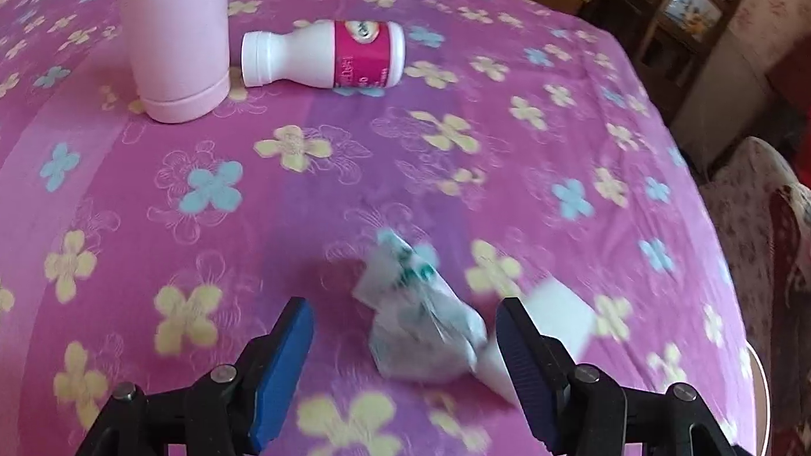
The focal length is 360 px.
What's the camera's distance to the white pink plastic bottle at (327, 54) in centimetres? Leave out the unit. 21.2
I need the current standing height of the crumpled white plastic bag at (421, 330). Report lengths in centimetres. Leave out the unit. 4.3
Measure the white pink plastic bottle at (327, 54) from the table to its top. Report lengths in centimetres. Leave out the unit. 4.9
